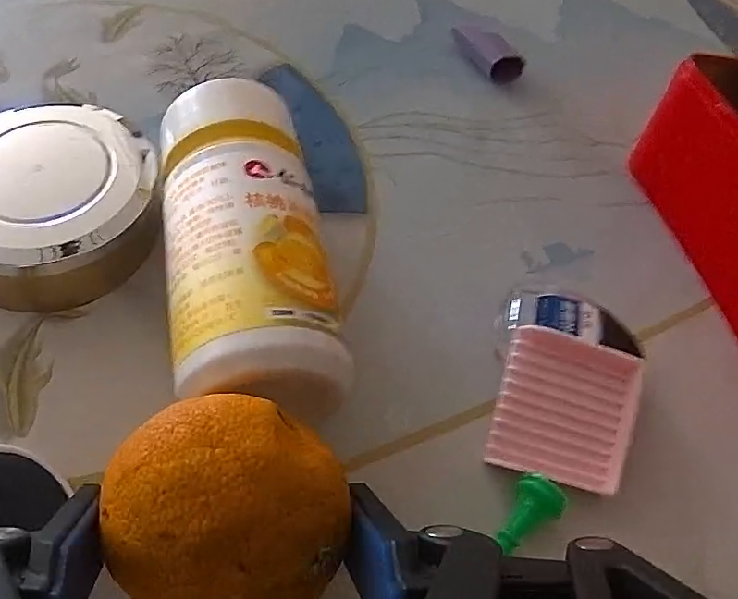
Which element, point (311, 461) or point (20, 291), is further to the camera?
point (20, 291)

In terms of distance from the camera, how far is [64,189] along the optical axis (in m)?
0.192

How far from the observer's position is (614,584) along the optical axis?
0.088 metres

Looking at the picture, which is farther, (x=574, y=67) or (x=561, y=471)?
(x=574, y=67)

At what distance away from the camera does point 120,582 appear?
0.116 meters

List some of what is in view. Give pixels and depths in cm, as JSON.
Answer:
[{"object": "round silver tin", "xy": [42, 216], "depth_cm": 18.4}, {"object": "yellow bottle", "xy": [246, 239], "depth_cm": 16.9}, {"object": "green peg", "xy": [531, 504], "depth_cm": 18.1}, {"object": "purple cap", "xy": [485, 53], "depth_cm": 31.0}]

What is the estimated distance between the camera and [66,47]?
27.2 cm

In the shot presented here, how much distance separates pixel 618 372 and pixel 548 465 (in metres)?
0.035

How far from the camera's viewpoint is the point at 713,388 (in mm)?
237

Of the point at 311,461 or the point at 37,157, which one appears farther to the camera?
the point at 37,157

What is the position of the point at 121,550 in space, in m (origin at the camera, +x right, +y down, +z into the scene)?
(-0.044, 0.046, 0.114)

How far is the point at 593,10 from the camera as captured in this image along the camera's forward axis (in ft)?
1.315

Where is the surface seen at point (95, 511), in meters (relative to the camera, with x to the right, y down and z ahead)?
(-0.051, 0.040, 0.119)

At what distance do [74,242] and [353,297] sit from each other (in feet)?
0.290

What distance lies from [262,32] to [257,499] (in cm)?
24.7

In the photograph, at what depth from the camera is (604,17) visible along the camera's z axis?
1.312 ft

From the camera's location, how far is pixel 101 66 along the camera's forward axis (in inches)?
10.53

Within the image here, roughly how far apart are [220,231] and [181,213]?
1.7cm
